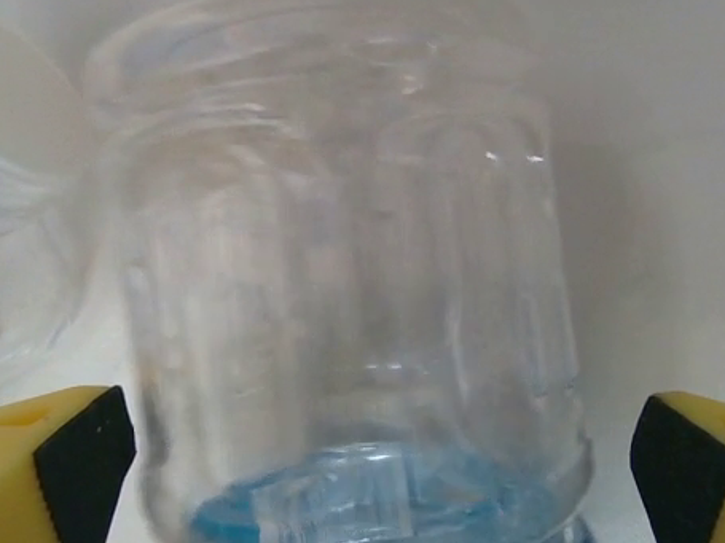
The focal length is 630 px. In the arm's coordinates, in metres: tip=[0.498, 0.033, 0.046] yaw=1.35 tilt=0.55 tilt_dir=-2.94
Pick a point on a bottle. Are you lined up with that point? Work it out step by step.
Bottle: at (329, 179)
Where the gripper would land: (412, 379)
Offset right in the picture ≈ -0.017 m
Offset up in the picture ≈ 0.037 m
Picture right, in the arm's axes = (cos(yaw), sin(yaw)) = (cos(1.35), sin(1.35)) = (0.219, 0.976)
Picture up, in the arm's axes = (-sin(yaw), cos(yaw)) = (-0.976, 0.219)
Move = offset right * picture right + offset up * picture up = -0.017 * (0.219, 0.976) + 0.037 * (-0.976, 0.219) = (-0.040, -0.008) m
New position = tip + move = (0.498, 0.033) + (-0.040, -0.008) = (0.458, 0.025) m
Distance to move = sqrt((-0.040)^2 + (-0.008)^2) = 0.041 m
Lined up (within 0.02 m)? 0.041 >= 0.02, so no
